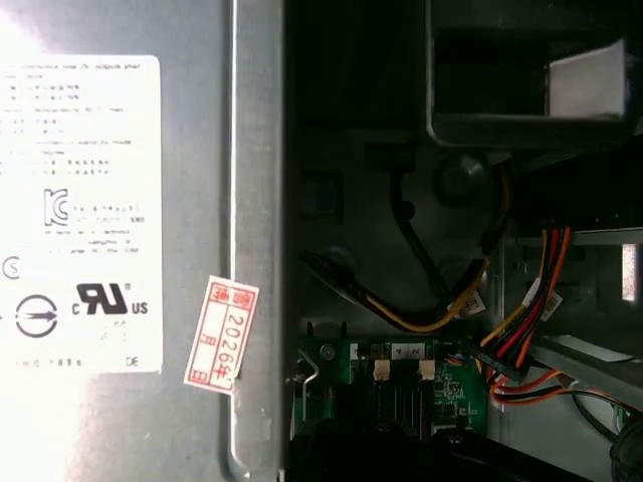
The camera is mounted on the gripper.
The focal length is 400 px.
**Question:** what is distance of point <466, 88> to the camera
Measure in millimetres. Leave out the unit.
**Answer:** 60

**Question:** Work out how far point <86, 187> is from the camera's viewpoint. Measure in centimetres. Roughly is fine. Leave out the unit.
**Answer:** 5

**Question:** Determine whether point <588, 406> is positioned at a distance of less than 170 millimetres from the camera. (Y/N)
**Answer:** N

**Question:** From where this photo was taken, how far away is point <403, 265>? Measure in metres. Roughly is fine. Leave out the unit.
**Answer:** 0.21

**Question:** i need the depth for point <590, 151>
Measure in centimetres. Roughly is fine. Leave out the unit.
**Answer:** 6

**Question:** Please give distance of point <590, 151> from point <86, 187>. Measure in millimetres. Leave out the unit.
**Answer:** 71

